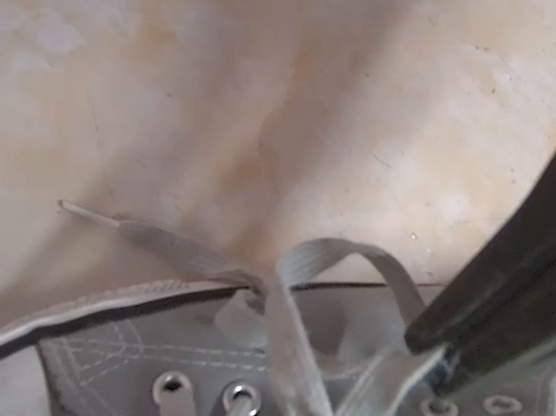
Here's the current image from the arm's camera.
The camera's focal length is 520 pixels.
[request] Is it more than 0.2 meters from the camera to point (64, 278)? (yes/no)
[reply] no
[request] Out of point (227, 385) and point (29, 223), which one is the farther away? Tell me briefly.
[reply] Point (29, 223) is more distant.
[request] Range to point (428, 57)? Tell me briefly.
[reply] Maybe 0.238 meters.
